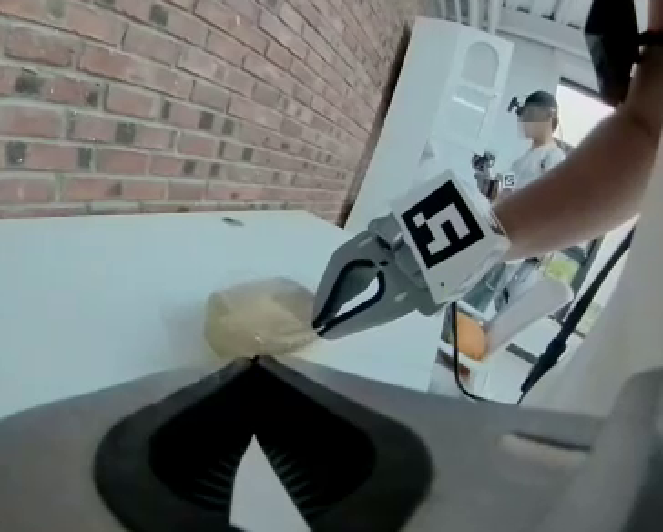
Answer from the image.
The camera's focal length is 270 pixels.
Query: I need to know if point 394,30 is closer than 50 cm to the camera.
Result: No.
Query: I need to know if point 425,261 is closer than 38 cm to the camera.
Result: Yes.
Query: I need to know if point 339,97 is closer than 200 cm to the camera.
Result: Yes.
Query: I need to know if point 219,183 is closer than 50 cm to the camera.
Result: No.
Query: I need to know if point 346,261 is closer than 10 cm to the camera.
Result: No.
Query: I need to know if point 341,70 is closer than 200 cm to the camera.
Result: Yes.
